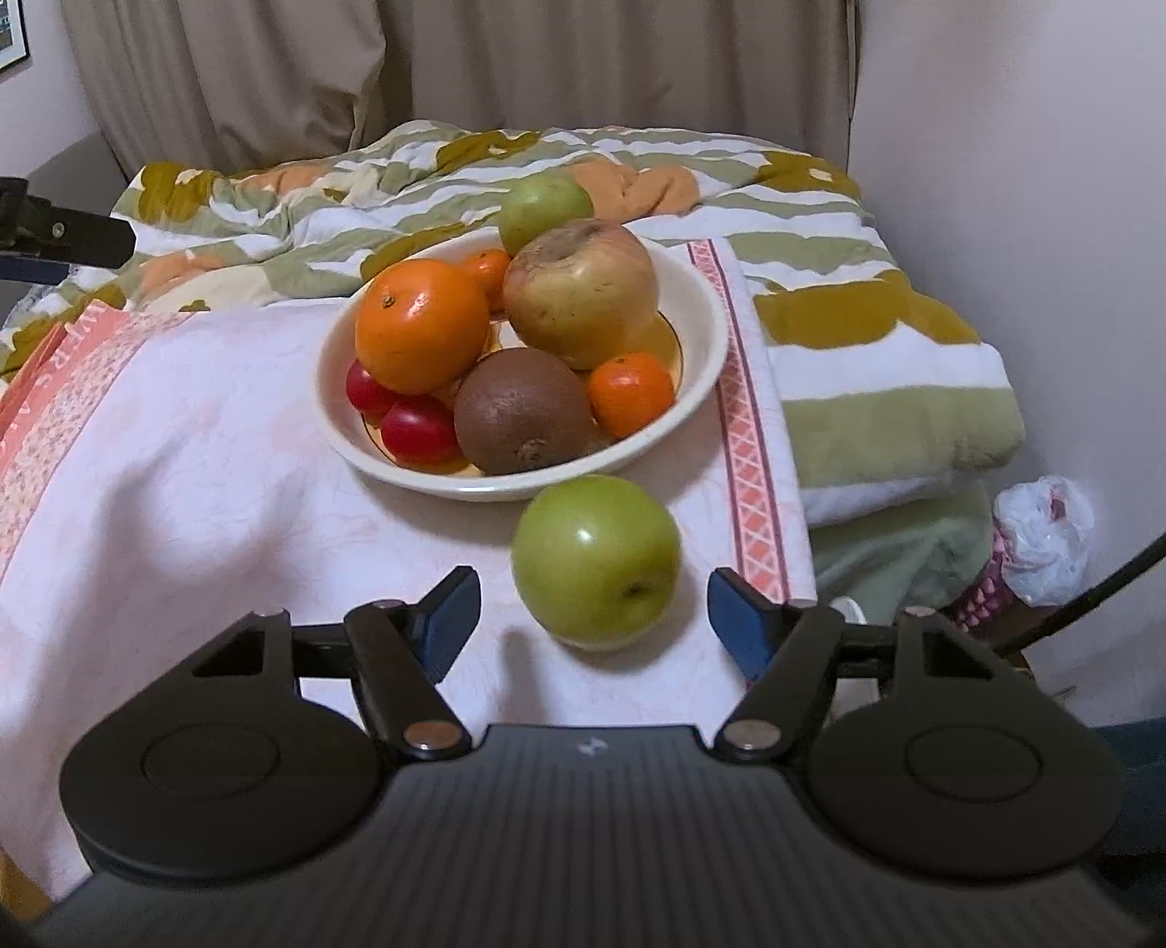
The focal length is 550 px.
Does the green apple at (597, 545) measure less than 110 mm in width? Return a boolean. true
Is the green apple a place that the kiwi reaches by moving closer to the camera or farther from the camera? closer
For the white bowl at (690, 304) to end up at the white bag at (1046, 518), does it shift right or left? right
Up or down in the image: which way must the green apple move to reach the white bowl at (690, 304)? up
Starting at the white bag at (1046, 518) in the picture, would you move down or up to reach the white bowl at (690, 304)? up
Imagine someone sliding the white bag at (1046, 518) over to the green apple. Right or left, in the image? left
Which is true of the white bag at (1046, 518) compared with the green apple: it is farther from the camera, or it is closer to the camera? farther
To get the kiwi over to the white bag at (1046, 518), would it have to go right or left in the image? right
